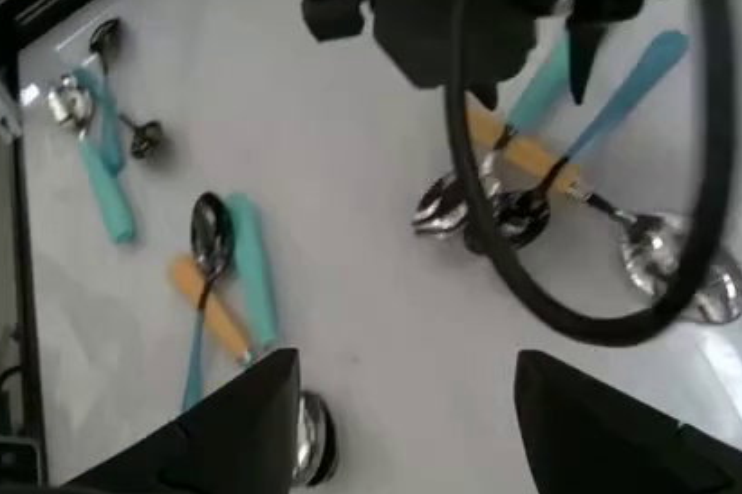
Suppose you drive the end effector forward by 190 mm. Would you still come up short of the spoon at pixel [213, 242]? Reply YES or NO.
YES

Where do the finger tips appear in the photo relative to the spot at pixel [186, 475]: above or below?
In the photo, the finger tips are above the spot at pixel [186, 475].

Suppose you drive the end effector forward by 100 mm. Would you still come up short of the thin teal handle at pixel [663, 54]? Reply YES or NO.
YES

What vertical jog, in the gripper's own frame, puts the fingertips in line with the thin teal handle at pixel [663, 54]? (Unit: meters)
You'd move 0.058 m up.

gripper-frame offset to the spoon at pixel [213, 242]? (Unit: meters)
Move 0.101 m left, 0.055 m down and 0.260 m forward.

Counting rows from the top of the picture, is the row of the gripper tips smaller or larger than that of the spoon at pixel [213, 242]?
The row number is larger for the gripper tips.

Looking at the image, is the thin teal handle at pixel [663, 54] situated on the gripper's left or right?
Should be right.

